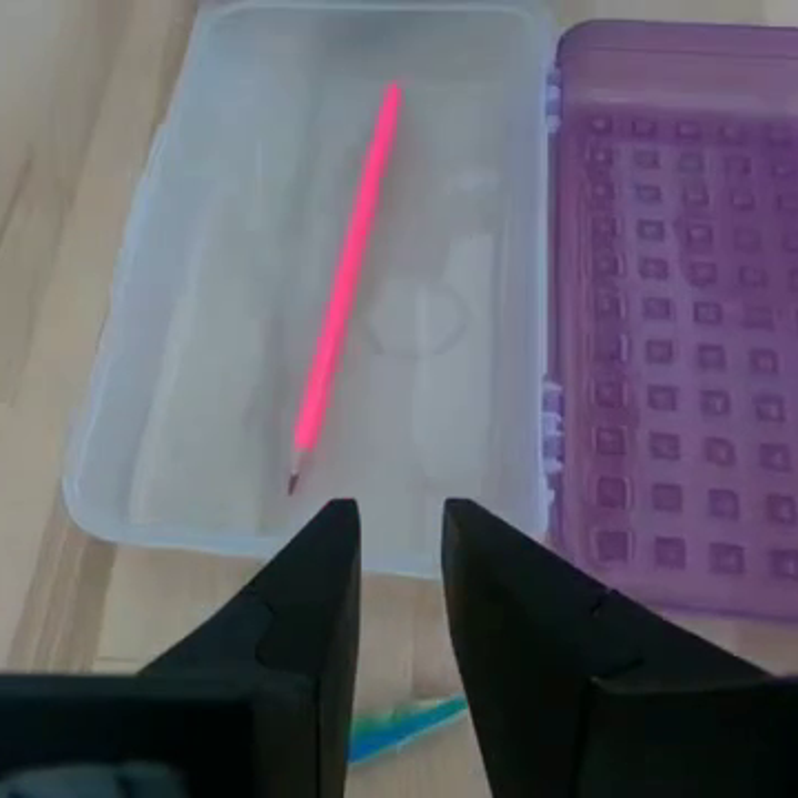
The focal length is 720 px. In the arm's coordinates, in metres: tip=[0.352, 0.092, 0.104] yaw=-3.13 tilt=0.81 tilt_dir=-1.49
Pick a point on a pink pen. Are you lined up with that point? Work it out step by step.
Pink pen: pixel (344, 278)
Spot straight below the gripper: (392, 634)
Offset right in the picture ≈ -0.014 m
Offset up in the picture ≈ 0.123 m
Picture right, in the arm's axes = (cos(yaw), sin(yaw)) = (cos(-3.13), sin(-3.13)) = (-1.000, -0.012)
Picture up, in the arm's axes = (-sin(yaw), cos(yaw)) = (0.012, -1.000)
Move = offset right × picture right + offset up × picture up = -0.014 × (-1.000, -0.012) + 0.123 × (0.012, -1.000) = (0.015, -0.123) m
Goal = tip + move = (0.352, 0.092) + (0.015, -0.123) = (0.367, -0.031) m
Distance to move = √(0.015² + (-0.123)²) = 0.124 m
Lined up (within 0.02 m)? 0.124 ≥ 0.02, so no
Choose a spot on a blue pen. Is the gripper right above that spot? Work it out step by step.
Blue pen: pixel (402, 721)
Spot straight below the gripper: (392, 634)
Offset right in the picture ≈ 0.003 m
Offset up in the picture ≈ -0.023 m
Picture right, in the arm's axes = (cos(yaw), sin(yaw)) = (cos(-3.13), sin(-3.13)) = (-1.000, -0.012)
Picture up, in the arm's axes = (-sin(yaw), cos(yaw)) = (0.012, -1.000)
Move = offset right × picture right + offset up × picture up = 0.003 × (-1.000, -0.012) + (-0.023) × (0.012, -1.000) = (-0.003, 0.023) m
Goal = tip + move = (0.352, 0.092) + (-0.003, 0.023) = (0.349, 0.115) m
Distance to move = √((-0.003)² + 0.023²) = 0.023 m
Lined up (within 0.02 m)? 0.023 ≥ 0.02, so no
